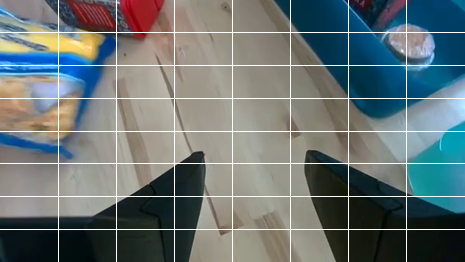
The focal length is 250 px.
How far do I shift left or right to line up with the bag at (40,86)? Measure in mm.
Left 155 mm
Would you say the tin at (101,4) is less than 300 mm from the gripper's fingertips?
Yes
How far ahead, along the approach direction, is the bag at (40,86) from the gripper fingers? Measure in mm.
83 mm
